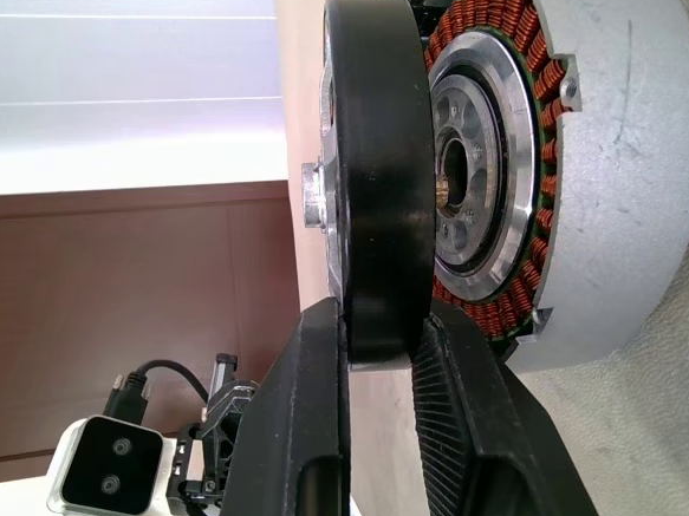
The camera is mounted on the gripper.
<question>The point at (x=188, y=513) is how far from the housing seen at (x=598, y=159) in centimeters? Number only.</question>
<answer>23.2</answer>
<question>Estimate how far from the lens the housing seen at (x=598, y=159) is. Answer in centimeters. Number only.</question>
<answer>7.7</answer>
<question>distance from camera to the point at (x=188, y=513) in centimeters? Number only.</question>
<answer>22.1</answer>
<question>In this photo, does the point at (x=375, y=258) lie less than 4.3cm from the point the shot was taken from? True or false?</question>
<answer>False</answer>
<question>Depth reading at the point at (x=207, y=510) in centimeters? Number only.</question>
<answer>22.5</answer>
<question>Depth estimate for the point at (x=128, y=392), please. Answer in centimeters. Number only.</question>
<answer>24.6</answer>
<question>Straight-line distance, the point at (x=375, y=258) to the point at (x=573, y=49) in centimeters? Number only.</question>
<answer>4.6</answer>
